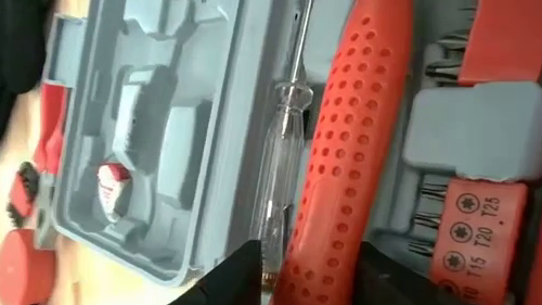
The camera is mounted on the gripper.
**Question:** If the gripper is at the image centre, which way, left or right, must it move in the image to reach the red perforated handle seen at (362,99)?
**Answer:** right

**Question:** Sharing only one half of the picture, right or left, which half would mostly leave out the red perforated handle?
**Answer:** left

